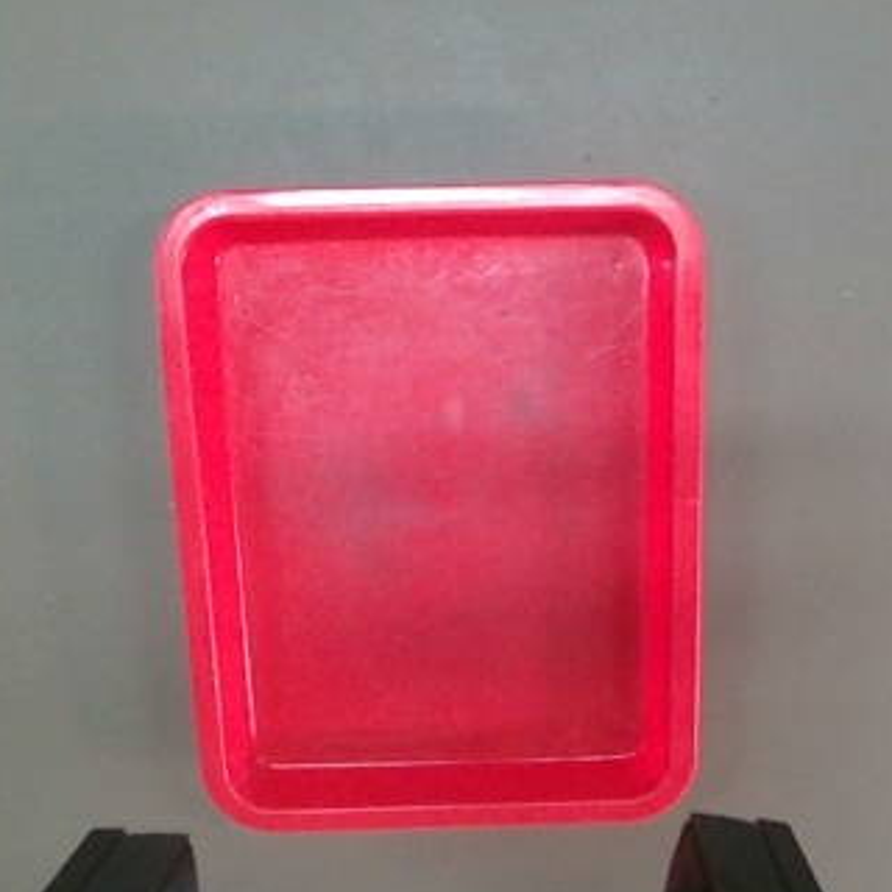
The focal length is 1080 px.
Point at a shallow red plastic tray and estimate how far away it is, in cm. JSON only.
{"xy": [436, 383], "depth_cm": 55.7}
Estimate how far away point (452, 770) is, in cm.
59.5
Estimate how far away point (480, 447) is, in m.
0.564
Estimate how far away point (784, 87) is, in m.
0.528
